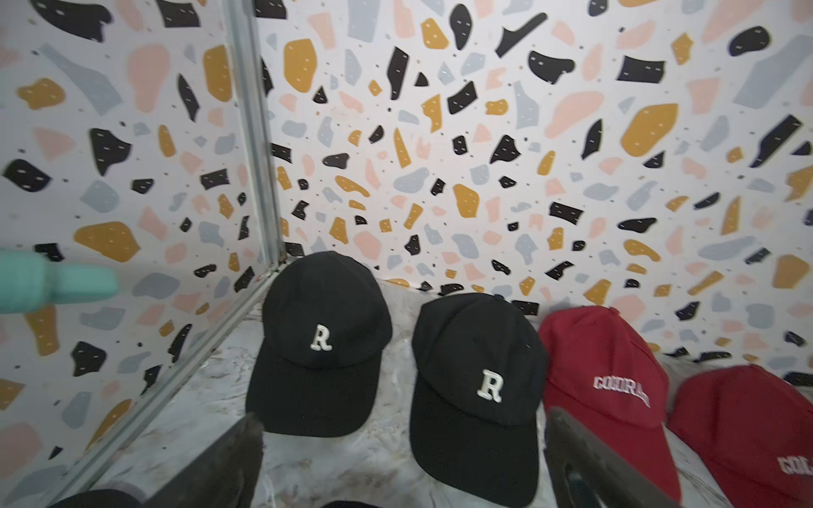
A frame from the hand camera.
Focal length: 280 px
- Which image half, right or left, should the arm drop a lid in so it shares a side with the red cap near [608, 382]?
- right
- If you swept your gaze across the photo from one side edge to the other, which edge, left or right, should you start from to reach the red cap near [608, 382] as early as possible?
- right
